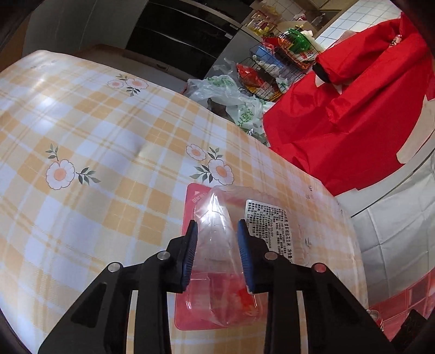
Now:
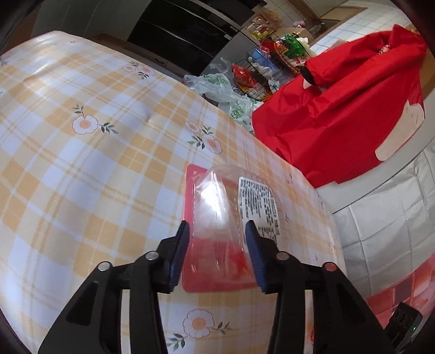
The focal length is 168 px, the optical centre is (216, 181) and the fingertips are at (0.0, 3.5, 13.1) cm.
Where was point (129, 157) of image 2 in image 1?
[116, 215]
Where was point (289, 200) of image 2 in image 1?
[309, 220]
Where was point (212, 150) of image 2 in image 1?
[223, 181]
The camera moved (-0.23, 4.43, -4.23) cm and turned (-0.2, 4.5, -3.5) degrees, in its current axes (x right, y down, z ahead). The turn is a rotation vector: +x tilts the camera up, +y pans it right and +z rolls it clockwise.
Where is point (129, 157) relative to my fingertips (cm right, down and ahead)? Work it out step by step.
In image 1: (116, 215)
Lens distortion: too large to triangulate
Depth ≈ 14.7 cm
Right of the camera ≈ -8.5 cm
Down from the camera ≈ -2.3 cm
From the fingertips = (right, down, depth) - fingertips = (-8.5, -2.3, 14.7) - (0.0, 3.5, 13.1) = (-8.5, -5.8, 1.6) cm
Between the fingers? no
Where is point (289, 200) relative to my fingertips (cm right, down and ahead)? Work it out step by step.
In image 1: (309, 220)
Lens distortion: too large to triangulate
Depth ≈ 33.6 cm
Right of the camera ≈ 15.7 cm
Down from the camera ≈ 4.3 cm
From the fingertips = (right, down, depth) - fingertips = (15.7, 4.3, 33.6) - (0.0, 3.5, 13.1) = (15.7, 0.8, 20.5) cm
Between the fingers? no
